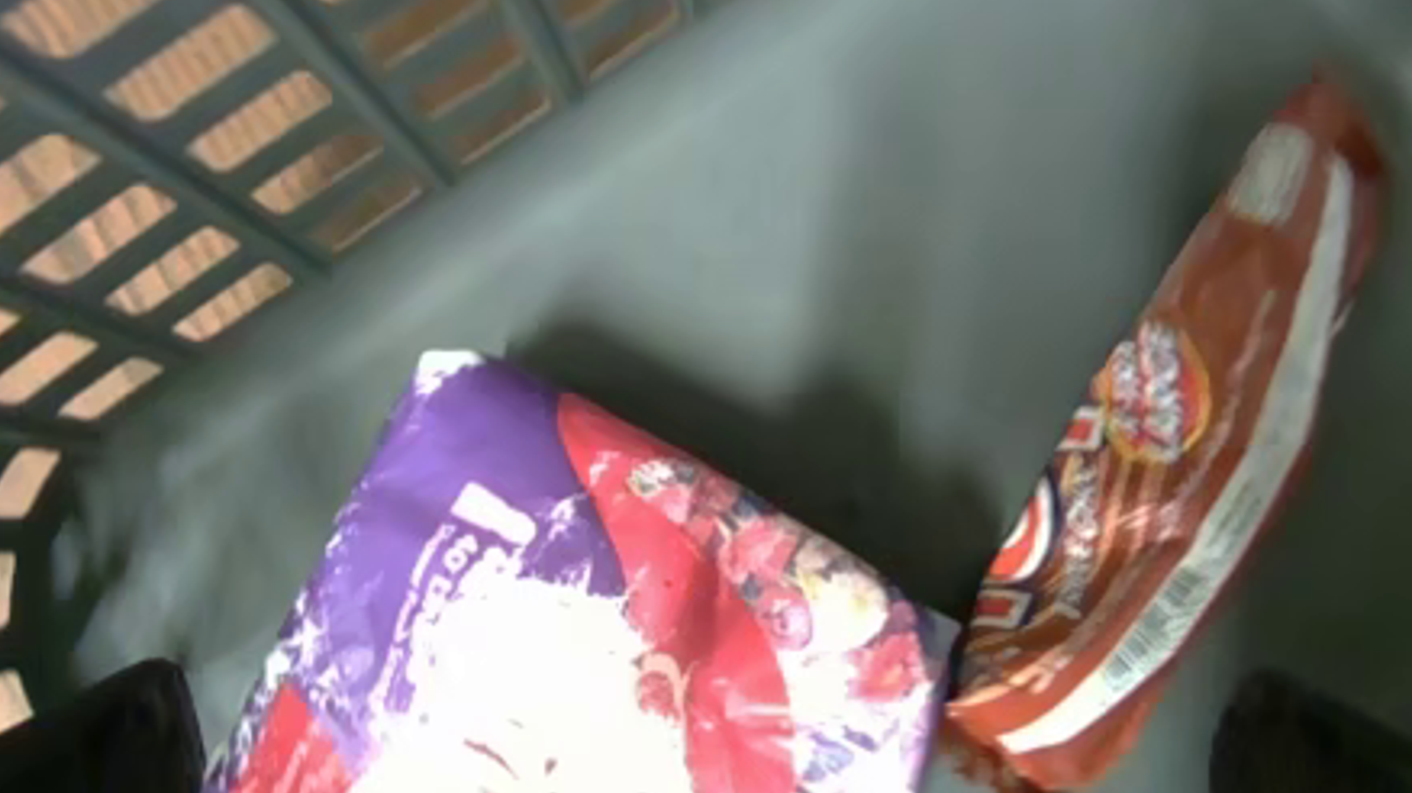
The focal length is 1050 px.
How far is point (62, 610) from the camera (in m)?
0.247
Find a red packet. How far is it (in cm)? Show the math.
Location: (1181, 533)
Endpoints: (983, 768), (1373, 142)
Apparent size = sqrt((1373 - 983)**2 + (768 - 142)**2) = 738 px
Real size ~ 16.4 cm
Distance = focal length * real size / apparent size = 1050 * 16.4 / 738 = 23.3 cm
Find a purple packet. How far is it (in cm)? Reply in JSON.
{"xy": [565, 694], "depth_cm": 18.4}
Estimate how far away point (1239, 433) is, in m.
0.220
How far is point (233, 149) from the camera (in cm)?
19.5
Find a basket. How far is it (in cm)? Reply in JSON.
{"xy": [304, 127], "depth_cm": 20.1}
